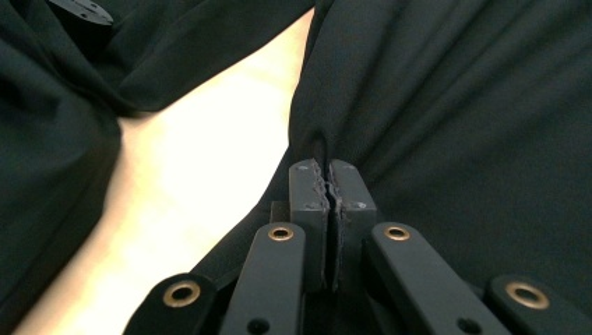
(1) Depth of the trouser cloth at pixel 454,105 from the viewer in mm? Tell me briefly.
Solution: Around 154 mm.
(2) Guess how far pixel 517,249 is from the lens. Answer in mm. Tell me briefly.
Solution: Approximately 121 mm.
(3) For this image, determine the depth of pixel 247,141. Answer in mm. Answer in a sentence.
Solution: I'd estimate 168 mm.
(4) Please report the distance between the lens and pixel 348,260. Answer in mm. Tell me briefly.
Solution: Maybe 80 mm.
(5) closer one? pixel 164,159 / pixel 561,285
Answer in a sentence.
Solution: That would be pixel 561,285.
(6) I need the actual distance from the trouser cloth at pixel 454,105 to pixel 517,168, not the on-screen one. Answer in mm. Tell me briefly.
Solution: 42 mm
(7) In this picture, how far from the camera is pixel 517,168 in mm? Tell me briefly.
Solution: Close to 134 mm.
